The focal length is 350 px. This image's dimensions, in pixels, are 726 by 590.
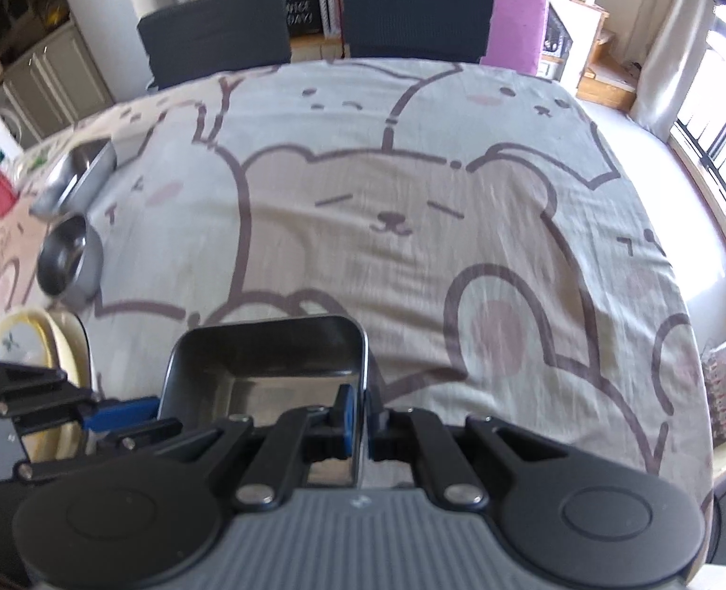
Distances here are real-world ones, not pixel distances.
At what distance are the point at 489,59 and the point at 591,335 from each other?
1749mm

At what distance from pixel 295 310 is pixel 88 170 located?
336mm

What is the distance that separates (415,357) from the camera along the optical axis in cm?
24.7

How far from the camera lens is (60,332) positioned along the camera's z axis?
0.666ft

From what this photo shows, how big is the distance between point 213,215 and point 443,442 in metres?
0.32

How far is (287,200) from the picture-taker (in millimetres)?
321

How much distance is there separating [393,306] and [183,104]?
455 millimetres

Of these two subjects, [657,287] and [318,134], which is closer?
[657,287]

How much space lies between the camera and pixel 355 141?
35.8cm

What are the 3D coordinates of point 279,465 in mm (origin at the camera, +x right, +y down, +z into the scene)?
(-17, 35, 65)

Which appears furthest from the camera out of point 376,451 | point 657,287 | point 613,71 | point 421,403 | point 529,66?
point 613,71

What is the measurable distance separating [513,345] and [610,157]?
323 millimetres

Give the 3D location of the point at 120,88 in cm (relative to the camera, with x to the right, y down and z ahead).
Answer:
(-158.6, -139.0, 160.1)

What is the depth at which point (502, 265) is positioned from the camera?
0.917 feet

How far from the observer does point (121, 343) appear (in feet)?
0.85

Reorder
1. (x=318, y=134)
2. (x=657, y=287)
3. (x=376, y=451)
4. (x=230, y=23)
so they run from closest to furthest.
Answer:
(x=376, y=451), (x=657, y=287), (x=318, y=134), (x=230, y=23)

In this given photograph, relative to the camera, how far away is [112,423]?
6.12 inches

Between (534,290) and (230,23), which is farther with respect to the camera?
(230,23)

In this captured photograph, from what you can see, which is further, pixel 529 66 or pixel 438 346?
pixel 529 66

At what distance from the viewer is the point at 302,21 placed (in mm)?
1495

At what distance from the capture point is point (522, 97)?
40.7 cm

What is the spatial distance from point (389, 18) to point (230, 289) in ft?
2.80

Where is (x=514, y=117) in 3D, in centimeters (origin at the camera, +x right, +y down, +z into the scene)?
(19.4, -23.0, 38.1)
